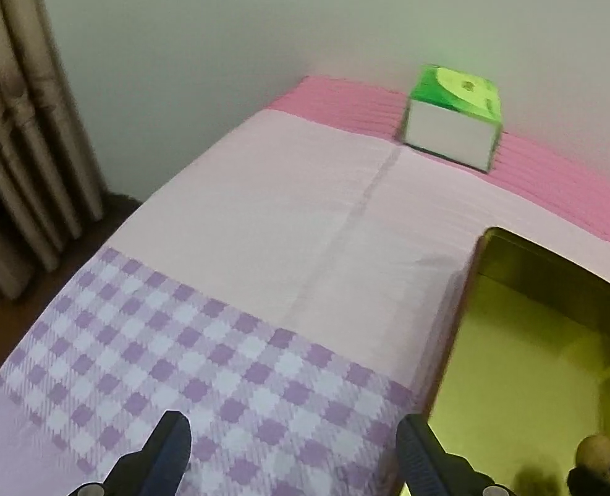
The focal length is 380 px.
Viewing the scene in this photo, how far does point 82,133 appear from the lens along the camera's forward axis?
855 mm

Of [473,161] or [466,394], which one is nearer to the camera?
[466,394]

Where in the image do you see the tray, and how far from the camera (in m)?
(562,333), 0.227 m

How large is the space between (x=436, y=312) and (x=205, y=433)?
0.527 ft

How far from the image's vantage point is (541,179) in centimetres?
36.3

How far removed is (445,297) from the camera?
24.4 centimetres

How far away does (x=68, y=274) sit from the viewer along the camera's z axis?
913 mm

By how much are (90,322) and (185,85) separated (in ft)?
1.769

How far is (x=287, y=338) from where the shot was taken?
0.719ft

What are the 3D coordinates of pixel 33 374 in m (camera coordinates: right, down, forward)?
(-0.181, 0.076, 0.194)

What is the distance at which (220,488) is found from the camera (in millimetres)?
159

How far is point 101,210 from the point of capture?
0.992 meters

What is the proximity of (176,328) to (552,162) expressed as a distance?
451mm

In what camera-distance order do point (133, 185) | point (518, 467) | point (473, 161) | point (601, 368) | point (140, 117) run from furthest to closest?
point (133, 185), point (140, 117), point (473, 161), point (601, 368), point (518, 467)

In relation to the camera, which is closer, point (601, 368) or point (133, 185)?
point (601, 368)

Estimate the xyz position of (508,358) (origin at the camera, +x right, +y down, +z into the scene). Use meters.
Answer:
(0.133, 0.066, 0.213)

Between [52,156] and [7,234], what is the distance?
229 millimetres

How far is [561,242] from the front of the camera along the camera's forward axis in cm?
29.7
